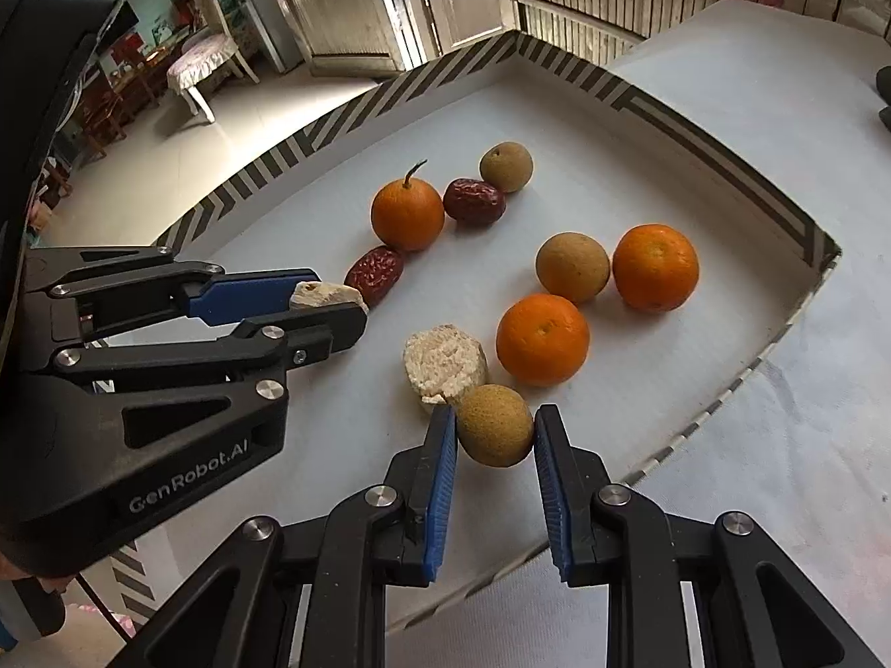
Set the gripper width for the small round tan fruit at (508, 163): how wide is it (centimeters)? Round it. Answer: 2 cm
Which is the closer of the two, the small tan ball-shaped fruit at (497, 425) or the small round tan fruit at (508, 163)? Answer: the small tan ball-shaped fruit
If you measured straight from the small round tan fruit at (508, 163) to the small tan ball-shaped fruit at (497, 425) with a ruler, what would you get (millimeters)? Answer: 117 mm
